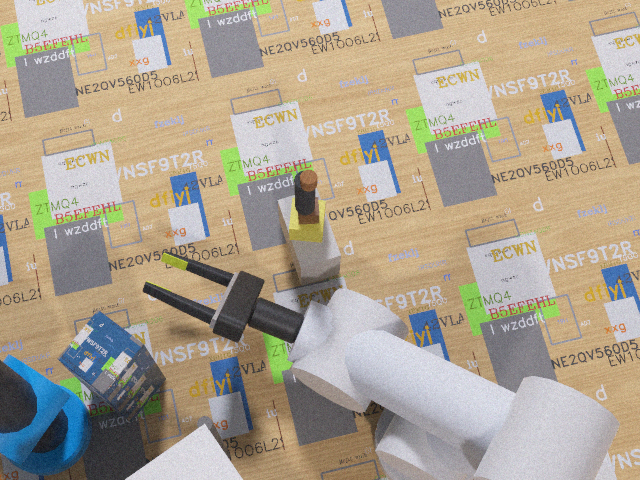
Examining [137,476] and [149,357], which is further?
[149,357]

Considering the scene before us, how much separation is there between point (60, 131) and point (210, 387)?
44.0cm

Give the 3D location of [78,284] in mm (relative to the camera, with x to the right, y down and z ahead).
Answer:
(-333, 61, 1450)

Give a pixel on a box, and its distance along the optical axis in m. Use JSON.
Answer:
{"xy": [113, 366], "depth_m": 1.208}

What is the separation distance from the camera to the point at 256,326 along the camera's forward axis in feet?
4.384

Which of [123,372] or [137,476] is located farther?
[123,372]

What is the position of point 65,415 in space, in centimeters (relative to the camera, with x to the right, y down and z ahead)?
(-32.6, 22.5, 134.7)

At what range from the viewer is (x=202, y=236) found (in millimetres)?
1474

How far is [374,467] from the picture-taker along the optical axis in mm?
1372

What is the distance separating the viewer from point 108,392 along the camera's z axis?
1212 mm

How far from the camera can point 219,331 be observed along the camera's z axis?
1301 mm

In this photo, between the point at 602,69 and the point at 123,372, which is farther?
the point at 602,69

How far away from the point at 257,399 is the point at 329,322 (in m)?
0.166

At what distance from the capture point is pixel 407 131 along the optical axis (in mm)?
1530

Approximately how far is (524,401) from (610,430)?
3.55 inches

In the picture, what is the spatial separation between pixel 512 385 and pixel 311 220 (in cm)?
35.5

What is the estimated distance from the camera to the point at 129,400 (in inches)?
51.65

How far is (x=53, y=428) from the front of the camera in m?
1.284
